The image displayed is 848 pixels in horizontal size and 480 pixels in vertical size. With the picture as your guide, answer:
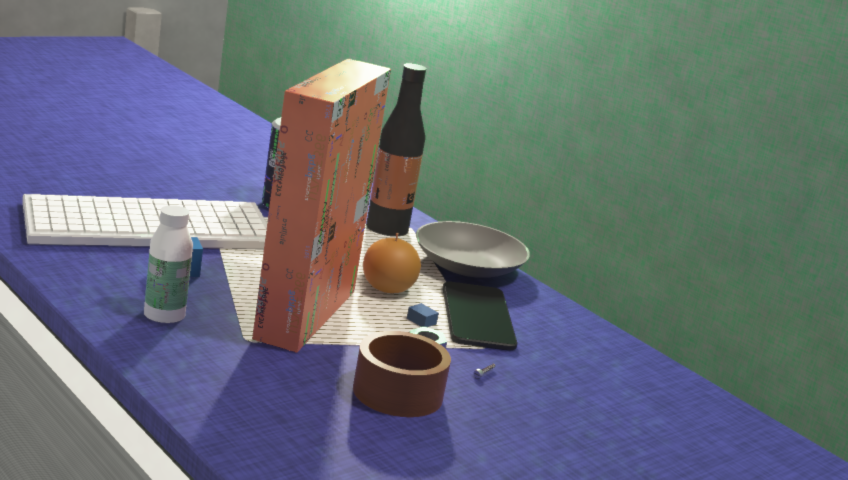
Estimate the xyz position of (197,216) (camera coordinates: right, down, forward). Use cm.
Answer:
(-29.1, -3.0, 153.1)

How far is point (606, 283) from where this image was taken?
1.802 m

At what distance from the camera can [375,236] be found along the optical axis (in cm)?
161.6

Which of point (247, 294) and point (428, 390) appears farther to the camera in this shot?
point (247, 294)

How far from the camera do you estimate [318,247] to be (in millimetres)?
1242

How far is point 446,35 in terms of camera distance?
2.013 metres

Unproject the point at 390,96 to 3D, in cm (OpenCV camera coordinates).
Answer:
(-6.0, -25.9, 214.5)

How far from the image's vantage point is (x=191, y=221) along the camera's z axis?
4.957 feet

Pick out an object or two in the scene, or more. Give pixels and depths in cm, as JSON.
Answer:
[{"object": "bowl", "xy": [471, 248], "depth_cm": 161.7}]

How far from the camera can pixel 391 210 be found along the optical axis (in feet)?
5.290

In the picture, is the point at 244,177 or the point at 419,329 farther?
the point at 244,177

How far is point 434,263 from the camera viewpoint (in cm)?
156.6

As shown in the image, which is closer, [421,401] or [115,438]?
[115,438]

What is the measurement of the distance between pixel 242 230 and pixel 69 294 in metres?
0.270

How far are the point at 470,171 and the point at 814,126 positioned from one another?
65.0 cm

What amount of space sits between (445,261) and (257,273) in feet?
0.781

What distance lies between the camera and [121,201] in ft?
5.024

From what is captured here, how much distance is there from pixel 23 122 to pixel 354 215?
2.347ft
